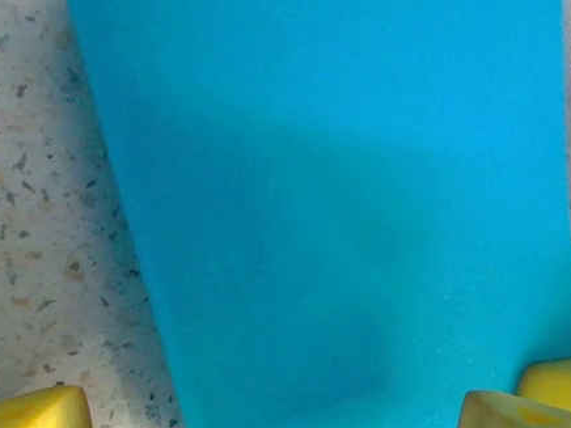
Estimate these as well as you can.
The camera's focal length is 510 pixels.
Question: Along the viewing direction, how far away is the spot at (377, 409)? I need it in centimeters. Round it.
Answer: 11 centimeters

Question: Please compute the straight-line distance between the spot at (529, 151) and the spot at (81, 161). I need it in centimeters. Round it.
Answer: 9 centimeters

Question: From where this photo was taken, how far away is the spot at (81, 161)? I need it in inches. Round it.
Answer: 4 inches

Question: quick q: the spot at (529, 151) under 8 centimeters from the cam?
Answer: no

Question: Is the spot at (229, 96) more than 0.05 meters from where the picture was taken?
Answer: yes

